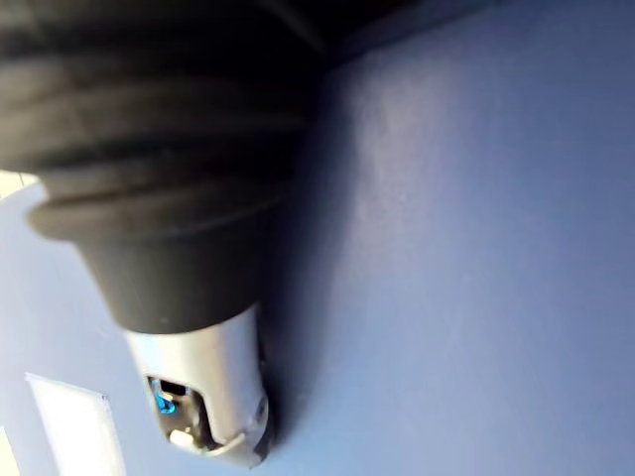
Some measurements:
The distance from the camera to the surface at (233, 316) is 100 millimetres.
The distance from the camera to the surface at (165, 417) is 108 millimetres.
The distance from the camera to the surface at (130, 311) is 94 millimetres.
The distance from the camera to the surface at (197, 267) is 93 millimetres.
The distance from the camera to the surface at (22, 83) is 105 millimetres.
